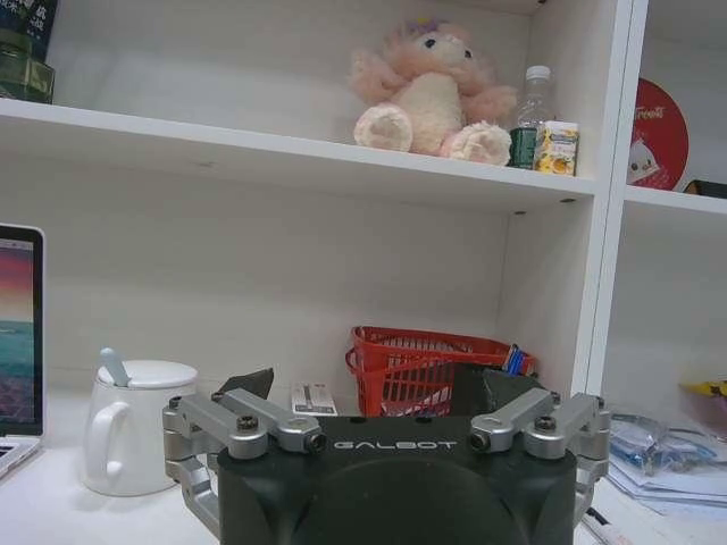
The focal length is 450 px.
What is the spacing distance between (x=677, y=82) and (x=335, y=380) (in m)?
0.798

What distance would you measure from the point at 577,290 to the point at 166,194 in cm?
61.2

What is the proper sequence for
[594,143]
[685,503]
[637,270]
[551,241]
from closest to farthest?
[685,503]
[594,143]
[551,241]
[637,270]

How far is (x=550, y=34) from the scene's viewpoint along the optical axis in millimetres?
677

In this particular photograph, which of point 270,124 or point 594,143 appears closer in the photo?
point 594,143

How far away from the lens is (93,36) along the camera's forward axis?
0.691 metres

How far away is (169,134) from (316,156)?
158 millimetres

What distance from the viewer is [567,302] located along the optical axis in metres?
0.558

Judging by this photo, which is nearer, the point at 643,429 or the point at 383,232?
the point at 643,429

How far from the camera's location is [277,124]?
2.362 ft

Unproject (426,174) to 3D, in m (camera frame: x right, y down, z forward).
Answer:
(0.080, -0.119, 0.515)

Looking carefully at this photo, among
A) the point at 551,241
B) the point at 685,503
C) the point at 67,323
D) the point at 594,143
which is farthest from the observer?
the point at 67,323

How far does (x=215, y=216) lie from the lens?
2.332ft

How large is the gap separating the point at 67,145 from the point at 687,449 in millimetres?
883

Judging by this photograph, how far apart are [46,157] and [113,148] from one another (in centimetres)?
20.8

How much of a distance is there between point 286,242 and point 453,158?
30.8 centimetres

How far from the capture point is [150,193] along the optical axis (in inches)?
27.59

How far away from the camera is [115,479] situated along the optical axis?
1.178 ft

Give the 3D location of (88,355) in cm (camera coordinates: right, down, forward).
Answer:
(-42.8, 12.6, 70.1)

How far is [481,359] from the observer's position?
57.0 cm

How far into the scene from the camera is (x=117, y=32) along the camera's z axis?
27.29 inches

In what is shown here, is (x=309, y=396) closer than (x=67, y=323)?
Yes

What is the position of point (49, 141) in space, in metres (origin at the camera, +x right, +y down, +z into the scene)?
(-0.394, -0.173, 0.563)
